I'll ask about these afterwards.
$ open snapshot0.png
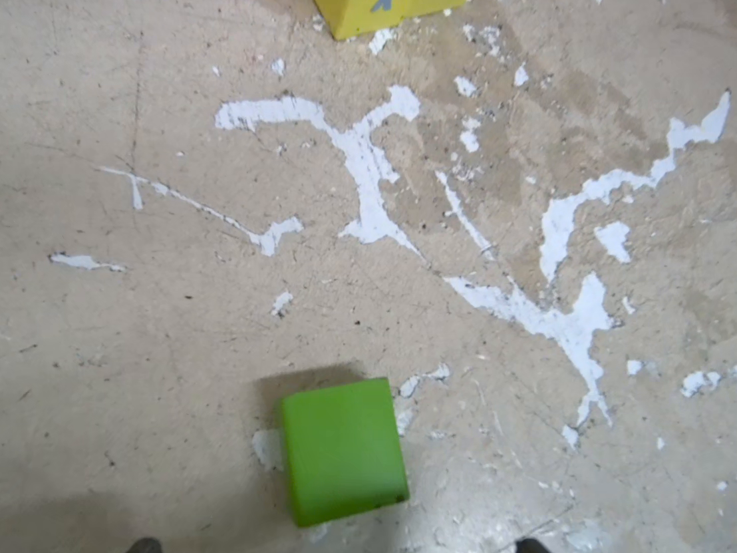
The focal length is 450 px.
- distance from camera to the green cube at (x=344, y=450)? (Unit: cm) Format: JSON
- {"value_cm": 11.2}
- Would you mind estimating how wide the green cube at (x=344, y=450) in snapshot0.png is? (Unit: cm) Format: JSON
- {"value_cm": 2.9}
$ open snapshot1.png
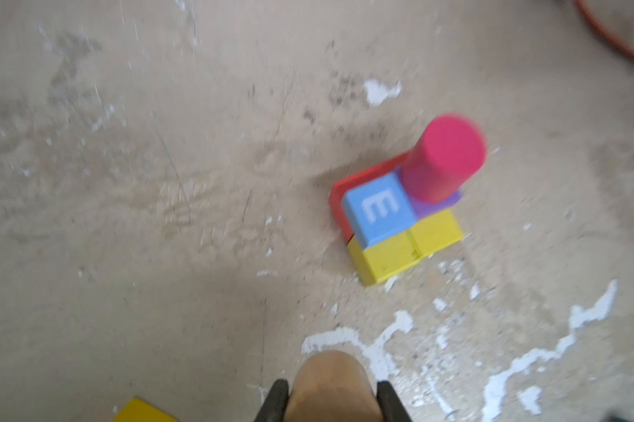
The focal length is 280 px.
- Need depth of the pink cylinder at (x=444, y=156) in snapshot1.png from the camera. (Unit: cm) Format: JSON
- {"value_cm": 12.1}
